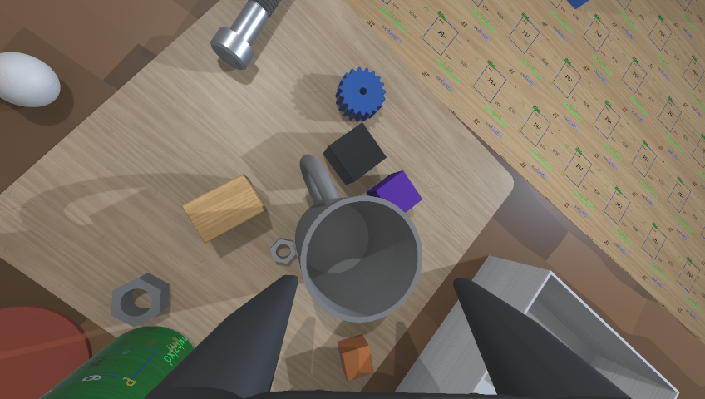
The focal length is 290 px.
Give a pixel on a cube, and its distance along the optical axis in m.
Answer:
[355,357], 0.248 m

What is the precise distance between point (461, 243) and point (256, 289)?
0.205 m

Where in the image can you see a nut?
(286, 258)

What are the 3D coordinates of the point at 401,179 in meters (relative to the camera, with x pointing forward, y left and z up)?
(0.252, -0.042, 0.018)

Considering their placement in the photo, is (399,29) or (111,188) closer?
(111,188)

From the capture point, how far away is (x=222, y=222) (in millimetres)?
216

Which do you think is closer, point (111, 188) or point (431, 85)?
point (111, 188)

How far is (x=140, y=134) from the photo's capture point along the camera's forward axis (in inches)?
9.31

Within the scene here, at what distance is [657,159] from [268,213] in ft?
6.290

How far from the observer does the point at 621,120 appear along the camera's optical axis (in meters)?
1.345

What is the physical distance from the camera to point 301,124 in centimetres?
26.5

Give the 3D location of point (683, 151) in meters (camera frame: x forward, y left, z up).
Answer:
(1.431, -1.632, 0.235)

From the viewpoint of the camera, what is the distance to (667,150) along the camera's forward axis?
140.6cm

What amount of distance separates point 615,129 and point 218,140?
5.697 ft

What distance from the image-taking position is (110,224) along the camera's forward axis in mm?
231

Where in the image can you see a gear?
(358, 101)

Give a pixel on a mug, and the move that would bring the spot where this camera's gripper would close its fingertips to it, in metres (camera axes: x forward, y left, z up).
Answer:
(355,250), offset (0.139, 0.008, -0.011)

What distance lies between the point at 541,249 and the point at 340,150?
25.5 cm

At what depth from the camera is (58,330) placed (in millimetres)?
219

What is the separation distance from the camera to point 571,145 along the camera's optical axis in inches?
50.37

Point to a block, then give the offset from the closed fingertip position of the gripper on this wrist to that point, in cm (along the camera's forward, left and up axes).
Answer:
(396, 191), offset (12.0, -2.8, 4.4)
